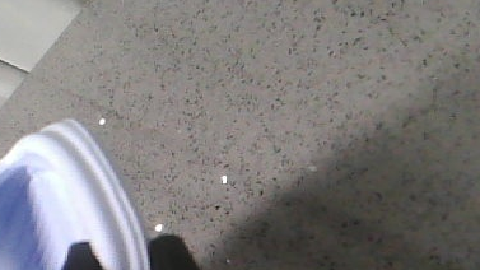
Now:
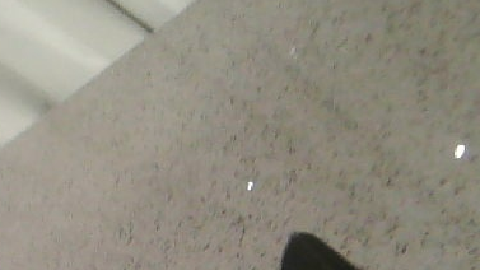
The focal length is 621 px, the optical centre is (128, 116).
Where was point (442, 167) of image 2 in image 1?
[210, 200]
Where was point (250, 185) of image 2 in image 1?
hidden
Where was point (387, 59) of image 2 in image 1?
[163, 115]
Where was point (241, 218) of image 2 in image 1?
out of view
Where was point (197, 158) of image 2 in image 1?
hidden
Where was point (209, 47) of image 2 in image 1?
[36, 127]
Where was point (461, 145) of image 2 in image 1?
[220, 179]
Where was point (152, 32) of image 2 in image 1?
out of view
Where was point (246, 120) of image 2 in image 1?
hidden
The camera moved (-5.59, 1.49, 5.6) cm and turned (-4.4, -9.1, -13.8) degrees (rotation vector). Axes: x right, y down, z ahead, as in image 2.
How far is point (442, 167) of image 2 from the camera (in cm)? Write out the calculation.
In image 1: (210, 200)
Lens distortion: small
With the camera's turn undone = (210, 200) rotated by (4.4, 9.1, 13.8) degrees = (294, 184)
Disparity in x = 294 - 442 = -148 px
Pixels from centre = 294 - 128 = 166 px
Depth = (focal length × move right - pixels from centre × move ahead) / disparity = (621 × (-5.59) - 166 × 5.6) / (-148) = (-3471.39 - 929.6) / (-148) = -4400.99 / (-148) = 29.7 cm
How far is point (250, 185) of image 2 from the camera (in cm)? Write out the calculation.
In image 1: hidden, so can't triangulate
Depth ≈ 40.2 cm
